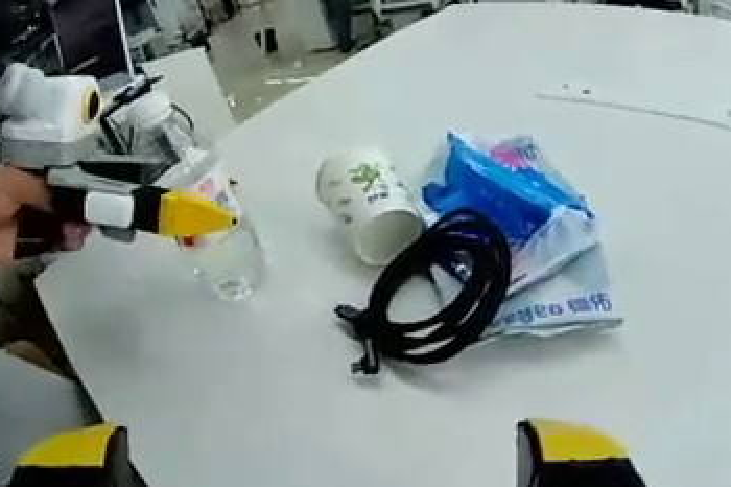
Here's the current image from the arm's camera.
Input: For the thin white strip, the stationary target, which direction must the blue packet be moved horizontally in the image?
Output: Right
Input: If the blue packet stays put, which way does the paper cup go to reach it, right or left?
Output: Right
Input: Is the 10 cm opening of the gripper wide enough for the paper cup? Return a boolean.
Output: True
